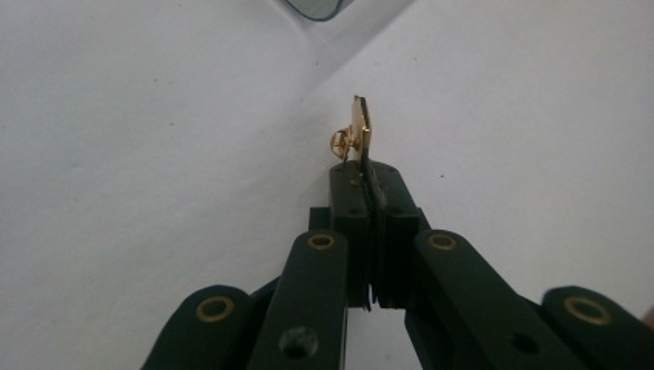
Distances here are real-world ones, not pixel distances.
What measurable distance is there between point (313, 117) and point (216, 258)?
5.9cm

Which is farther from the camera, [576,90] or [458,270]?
[576,90]

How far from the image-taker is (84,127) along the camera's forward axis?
0.333ft

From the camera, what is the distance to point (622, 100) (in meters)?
0.17

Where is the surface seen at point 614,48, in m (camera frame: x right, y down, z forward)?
(0.152, -0.073, 0.176)

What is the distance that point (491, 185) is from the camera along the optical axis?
0.14m

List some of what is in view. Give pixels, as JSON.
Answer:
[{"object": "small gold pin", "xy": [357, 136]}]

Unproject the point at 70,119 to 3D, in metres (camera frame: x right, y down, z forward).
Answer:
(-0.078, -0.020, 0.101)

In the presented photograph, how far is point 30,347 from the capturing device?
0.288ft

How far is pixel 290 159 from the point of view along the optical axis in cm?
11.7

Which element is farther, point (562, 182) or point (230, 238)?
point (562, 182)

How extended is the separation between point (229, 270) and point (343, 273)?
0.176 feet

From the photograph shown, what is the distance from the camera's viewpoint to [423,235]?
0.08 metres

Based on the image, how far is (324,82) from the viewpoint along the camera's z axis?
0.414ft

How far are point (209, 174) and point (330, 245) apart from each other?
2.18 inches

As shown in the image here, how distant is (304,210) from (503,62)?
4.60 inches

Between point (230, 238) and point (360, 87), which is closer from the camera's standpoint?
point (230, 238)

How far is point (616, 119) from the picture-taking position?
0.542ft
